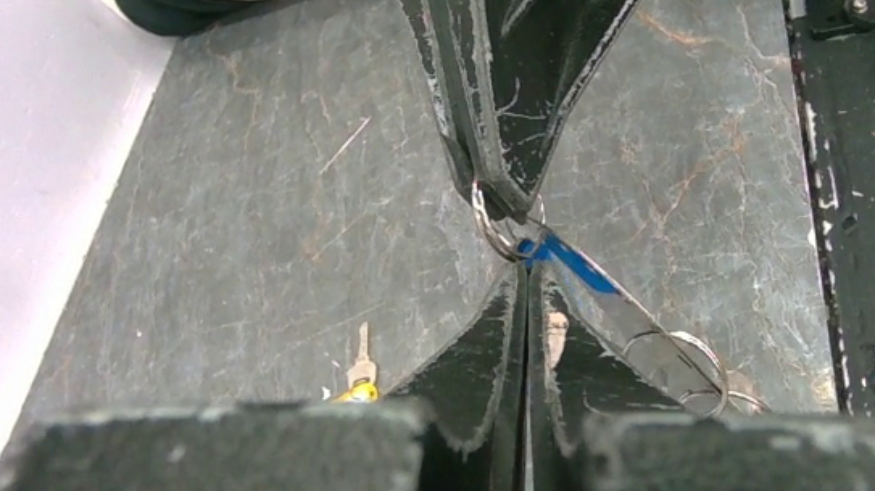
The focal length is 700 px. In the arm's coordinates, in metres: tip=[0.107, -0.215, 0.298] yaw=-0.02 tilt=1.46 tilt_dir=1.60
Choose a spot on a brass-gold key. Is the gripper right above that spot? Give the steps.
Brass-gold key: at (361, 372)
Where the gripper would land: (752, 486)
Gap right in the image: about -0.264 m
Gap up in the image: about 0.096 m
Image right, in the arm's axes = (cos(yaw), sin(yaw)) = (cos(-0.02), sin(-0.02)) = (1.000, -0.020)
Image up, in the arm's axes = (-sin(yaw), cos(yaw)) = (0.020, 1.000)
Move = gap right * image right + gap up * image up = -0.264 * (1.000, -0.020) + 0.096 * (0.020, 1.000) = (-0.262, 0.101) m
New position = tip + move = (0.107, -0.215) + (-0.262, 0.101) = (-0.155, -0.114) m
Distance to move = sqrt((-0.262)^2 + 0.101^2) = 0.281 m
Lined up (within 0.02 m)? 0.281 >= 0.02, so no
